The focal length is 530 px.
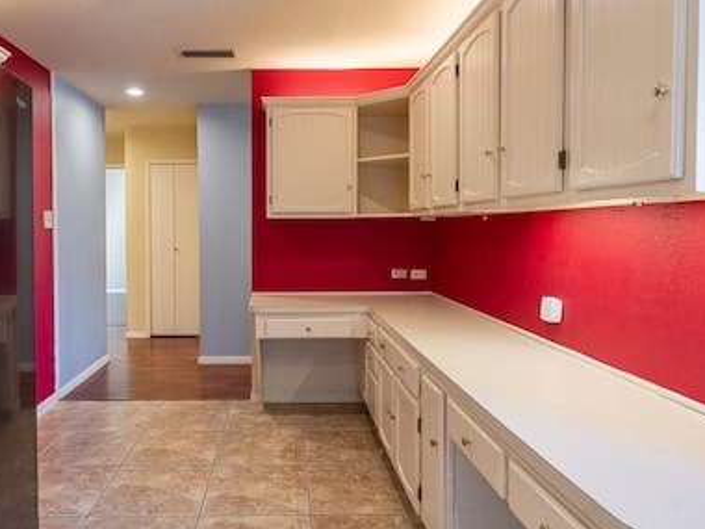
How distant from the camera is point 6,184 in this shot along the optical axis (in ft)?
4.72

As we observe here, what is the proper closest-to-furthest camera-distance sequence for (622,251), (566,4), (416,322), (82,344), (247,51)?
1. (566,4)
2. (622,251)
3. (416,322)
4. (247,51)
5. (82,344)

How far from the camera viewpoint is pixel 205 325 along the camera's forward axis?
16.7 ft

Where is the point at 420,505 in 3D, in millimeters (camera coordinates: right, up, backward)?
(261, -986, -2257)

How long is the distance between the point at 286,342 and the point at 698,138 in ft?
10.2

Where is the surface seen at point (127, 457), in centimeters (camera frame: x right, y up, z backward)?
(-131, -112, -295)

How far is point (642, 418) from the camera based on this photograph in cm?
149

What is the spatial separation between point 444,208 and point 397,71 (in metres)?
1.65

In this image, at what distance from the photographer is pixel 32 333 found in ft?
5.49

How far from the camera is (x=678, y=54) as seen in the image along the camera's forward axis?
1158 mm

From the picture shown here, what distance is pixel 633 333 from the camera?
180cm

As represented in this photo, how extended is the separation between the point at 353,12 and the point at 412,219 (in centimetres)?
160

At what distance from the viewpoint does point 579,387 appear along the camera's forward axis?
1.76m

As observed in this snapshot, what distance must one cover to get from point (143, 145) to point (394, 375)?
465cm

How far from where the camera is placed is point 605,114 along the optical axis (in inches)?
55.5

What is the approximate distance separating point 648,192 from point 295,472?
7.47 feet

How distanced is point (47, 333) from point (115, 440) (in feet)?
3.69

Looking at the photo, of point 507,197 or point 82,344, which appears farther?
point 82,344

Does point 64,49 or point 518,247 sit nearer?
point 518,247

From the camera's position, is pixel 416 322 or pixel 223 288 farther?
pixel 223 288

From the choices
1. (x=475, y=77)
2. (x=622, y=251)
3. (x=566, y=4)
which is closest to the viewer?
(x=566, y=4)

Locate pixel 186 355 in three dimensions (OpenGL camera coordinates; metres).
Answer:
(-1.75, -0.94, -5.34)

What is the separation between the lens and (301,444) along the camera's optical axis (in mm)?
3240
